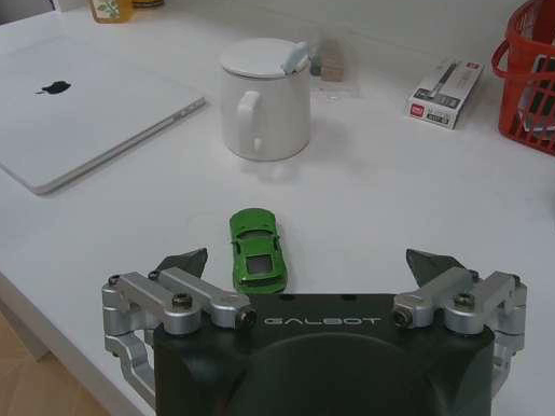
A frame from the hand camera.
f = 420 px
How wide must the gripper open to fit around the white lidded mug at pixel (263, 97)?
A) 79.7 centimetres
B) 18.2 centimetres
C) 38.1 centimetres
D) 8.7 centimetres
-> D)
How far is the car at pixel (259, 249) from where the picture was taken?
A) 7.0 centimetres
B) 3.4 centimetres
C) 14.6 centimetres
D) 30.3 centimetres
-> D)
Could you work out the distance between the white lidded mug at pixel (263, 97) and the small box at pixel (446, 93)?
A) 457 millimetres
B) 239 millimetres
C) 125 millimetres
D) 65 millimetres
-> B)
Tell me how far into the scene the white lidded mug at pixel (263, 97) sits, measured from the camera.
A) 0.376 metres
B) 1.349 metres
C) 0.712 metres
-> A)
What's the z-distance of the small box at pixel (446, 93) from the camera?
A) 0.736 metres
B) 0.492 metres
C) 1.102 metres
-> B)
